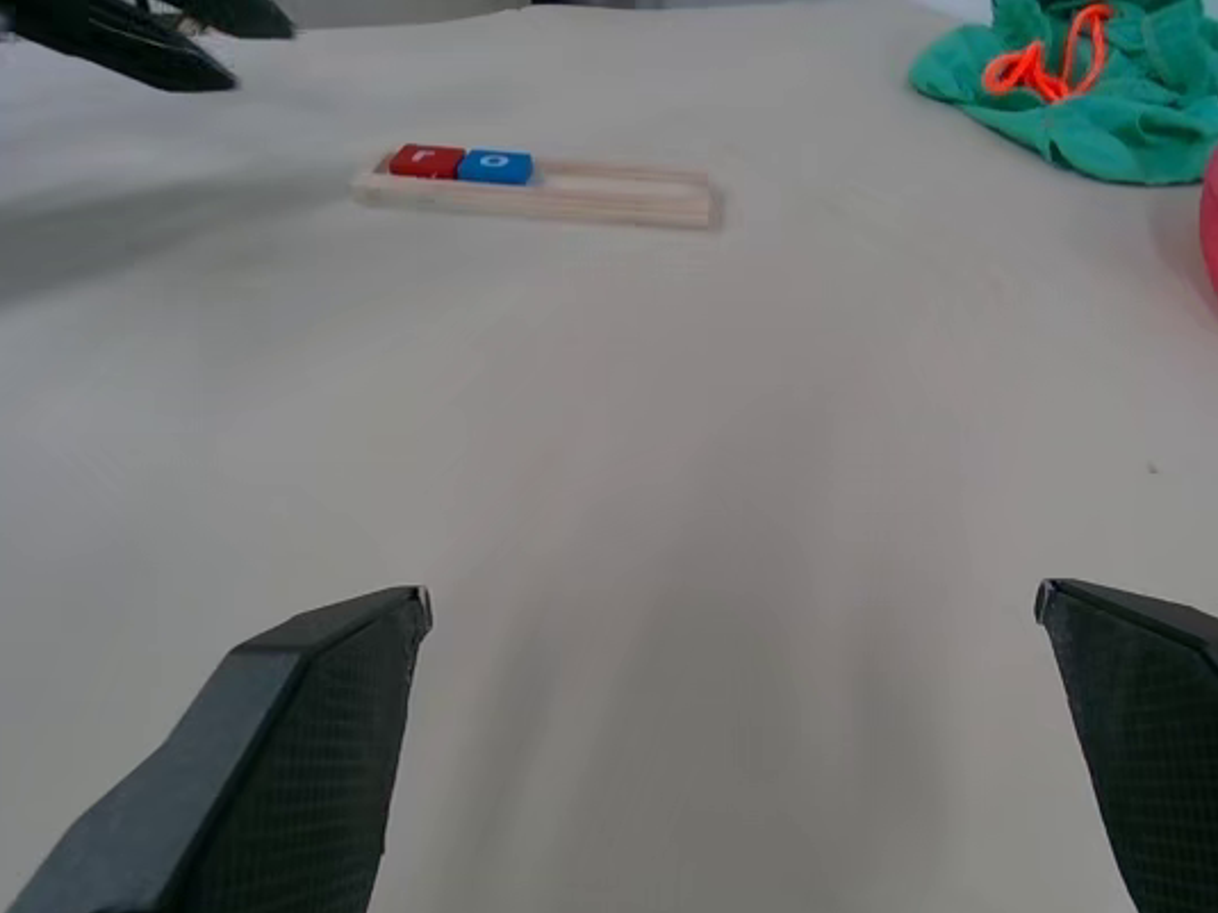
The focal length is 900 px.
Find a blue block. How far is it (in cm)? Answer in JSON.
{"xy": [504, 167], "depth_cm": 44.0}
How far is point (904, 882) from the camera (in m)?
0.18
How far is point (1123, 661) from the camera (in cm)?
8.5
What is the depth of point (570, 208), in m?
0.44
